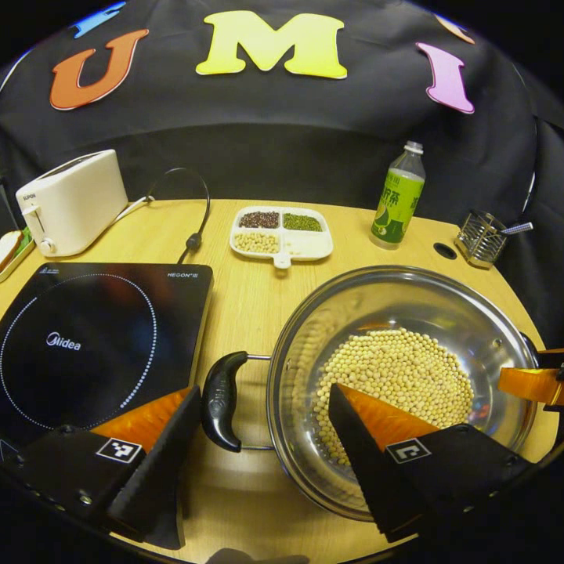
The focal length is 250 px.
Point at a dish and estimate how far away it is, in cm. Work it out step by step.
Position in the image: (282, 241)
Endpoints: (230, 237), (331, 237)
Apparent size = 331 − 230 = 101 px
True size ≈ 15.2 cm
Depth = focal length × true size / apparent size = 250 × 15.2 / 101 = 37.6 cm
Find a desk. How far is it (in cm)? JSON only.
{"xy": [243, 289], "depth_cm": 29.5}
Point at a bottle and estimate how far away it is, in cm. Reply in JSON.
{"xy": [397, 205], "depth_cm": 31.8}
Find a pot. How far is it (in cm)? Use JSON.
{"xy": [400, 383], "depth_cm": 19.3}
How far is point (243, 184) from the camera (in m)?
0.53
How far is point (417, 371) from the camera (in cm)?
20.1
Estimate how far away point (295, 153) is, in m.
0.48
